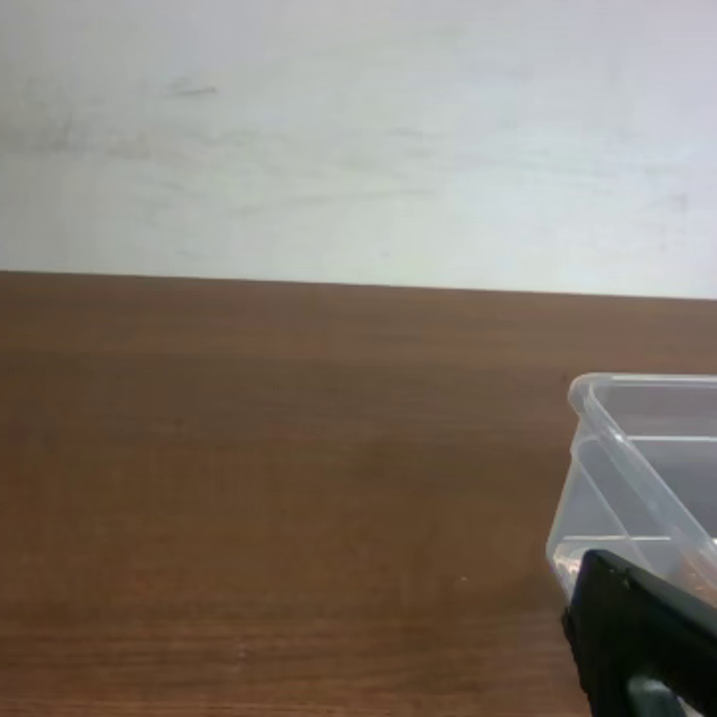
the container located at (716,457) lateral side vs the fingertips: right
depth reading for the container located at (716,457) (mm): 312
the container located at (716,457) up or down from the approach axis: down
